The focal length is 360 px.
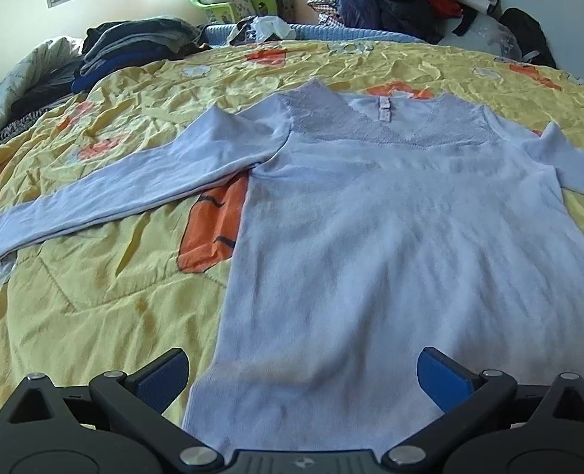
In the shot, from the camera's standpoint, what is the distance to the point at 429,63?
0.618 metres

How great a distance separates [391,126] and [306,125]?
9.8 centimetres

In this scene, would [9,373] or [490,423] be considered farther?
[9,373]

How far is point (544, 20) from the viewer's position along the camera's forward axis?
4.596 ft

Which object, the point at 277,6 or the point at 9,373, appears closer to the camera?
the point at 9,373

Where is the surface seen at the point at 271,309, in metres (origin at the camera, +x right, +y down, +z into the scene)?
(-0.013, 0.046, 0.220)

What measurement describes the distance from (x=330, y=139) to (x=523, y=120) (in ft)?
1.029

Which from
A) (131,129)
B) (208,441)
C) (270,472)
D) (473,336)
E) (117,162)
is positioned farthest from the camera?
(131,129)

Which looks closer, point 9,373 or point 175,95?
point 9,373

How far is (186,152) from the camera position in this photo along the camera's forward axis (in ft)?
1.228

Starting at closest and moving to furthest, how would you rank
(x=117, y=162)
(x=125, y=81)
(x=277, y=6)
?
(x=117, y=162), (x=125, y=81), (x=277, y=6)

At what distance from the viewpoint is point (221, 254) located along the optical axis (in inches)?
10.35

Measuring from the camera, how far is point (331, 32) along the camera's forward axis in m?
0.879

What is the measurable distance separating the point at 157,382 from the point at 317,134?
0.329 metres

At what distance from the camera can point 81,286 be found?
0.246m

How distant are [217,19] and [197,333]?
227.7 cm

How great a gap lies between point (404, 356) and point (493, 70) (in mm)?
707

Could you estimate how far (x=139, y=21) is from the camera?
0.709m

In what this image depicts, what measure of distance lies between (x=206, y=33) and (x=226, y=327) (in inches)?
49.71

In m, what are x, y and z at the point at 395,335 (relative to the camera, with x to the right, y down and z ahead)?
(0.061, 0.058, 0.199)

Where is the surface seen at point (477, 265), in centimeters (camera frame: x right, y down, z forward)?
(13.1, 1.9, 22.7)

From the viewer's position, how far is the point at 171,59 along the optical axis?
75.1cm

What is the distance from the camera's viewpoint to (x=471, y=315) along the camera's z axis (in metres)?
0.198
